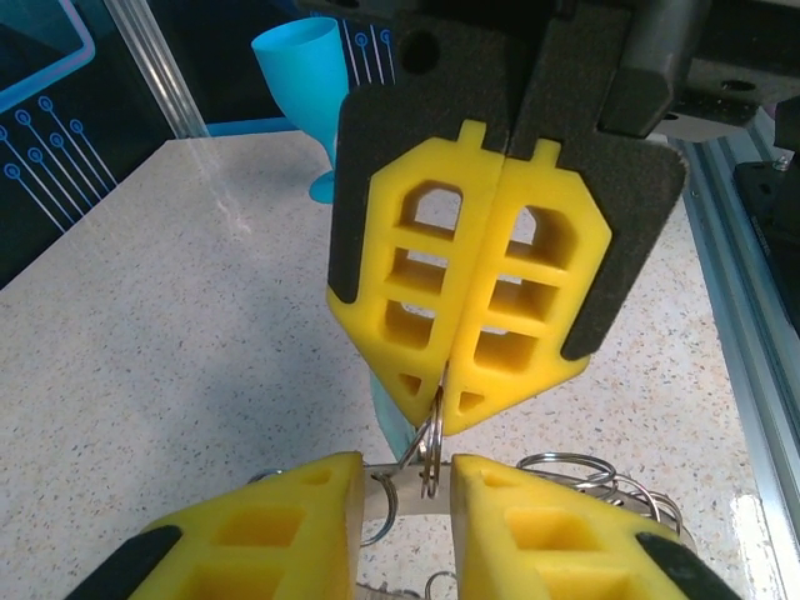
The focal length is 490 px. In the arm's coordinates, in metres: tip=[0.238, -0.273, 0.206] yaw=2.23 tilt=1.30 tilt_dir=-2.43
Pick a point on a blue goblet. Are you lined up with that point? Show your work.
Blue goblet: pixel (298, 55)
Where the gripper would land, going straight down: (416, 503)
Offset right in the image: about -0.103 m
Offset up in the image: about 0.409 m
Image right, in the arm's axes = (cos(yaw), sin(yaw)) = (cos(2.23), sin(2.23)) = (-0.612, 0.790)
Image up, in the arm's axes = (-sin(yaw), cos(yaw)) = (-0.790, -0.612)
Move = offset right * image right + offset up * image up = -0.103 * (-0.612, 0.790) + 0.409 * (-0.790, -0.612) = (-0.260, -0.332) m
New position = tip + move = (0.238, -0.273) + (-0.260, -0.332) = (-0.022, -0.605) m
Length of the move = sqrt((-0.260)^2 + (-0.332)^2) = 0.422 m
Lined up (within 0.02 m)? 0.422 >= 0.02, so no
